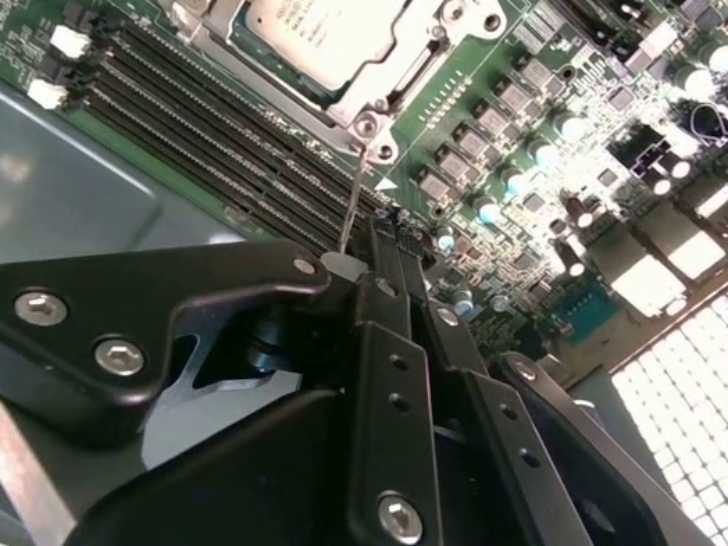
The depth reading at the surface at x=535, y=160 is 20 centimetres.
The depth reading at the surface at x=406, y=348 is 10 centimetres.
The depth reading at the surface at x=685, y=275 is 20 centimetres.
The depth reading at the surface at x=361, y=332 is 10 centimetres.
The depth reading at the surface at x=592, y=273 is 23 centimetres.
